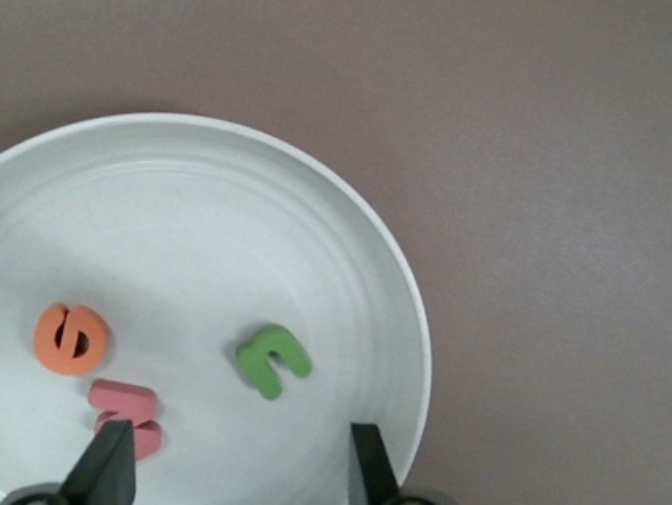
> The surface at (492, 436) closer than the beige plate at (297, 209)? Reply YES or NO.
NO
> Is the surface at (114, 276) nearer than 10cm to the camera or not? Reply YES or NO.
NO
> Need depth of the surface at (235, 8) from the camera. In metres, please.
0.217m
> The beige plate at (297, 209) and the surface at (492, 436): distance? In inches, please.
5.5in
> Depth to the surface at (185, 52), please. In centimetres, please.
21.6cm
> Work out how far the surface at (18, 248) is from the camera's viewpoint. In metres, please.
0.207m
